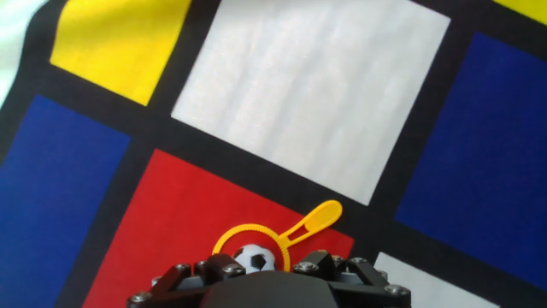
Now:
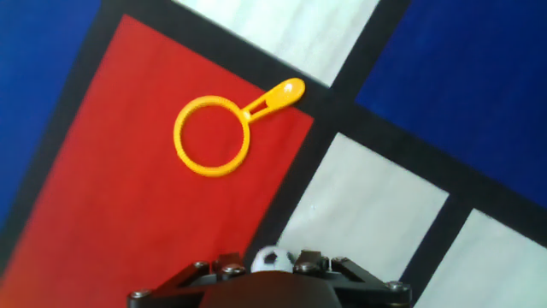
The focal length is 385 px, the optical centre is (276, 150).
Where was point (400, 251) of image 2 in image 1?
out of view
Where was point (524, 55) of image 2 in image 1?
out of view
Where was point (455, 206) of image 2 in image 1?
out of view
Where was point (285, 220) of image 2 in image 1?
out of view
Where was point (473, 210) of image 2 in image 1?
out of view
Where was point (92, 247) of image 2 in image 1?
out of view
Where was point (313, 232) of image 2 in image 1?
out of view
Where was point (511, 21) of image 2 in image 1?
out of view
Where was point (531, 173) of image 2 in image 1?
out of view
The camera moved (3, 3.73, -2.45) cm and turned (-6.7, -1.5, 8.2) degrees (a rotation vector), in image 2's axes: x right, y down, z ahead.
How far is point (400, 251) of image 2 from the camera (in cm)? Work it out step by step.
Same point in image 1: out of view, so can't triangulate
Depth ~ 32.8 cm
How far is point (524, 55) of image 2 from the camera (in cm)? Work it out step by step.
Same point in image 1: out of view, so can't triangulate
Depth ~ 30.9 cm
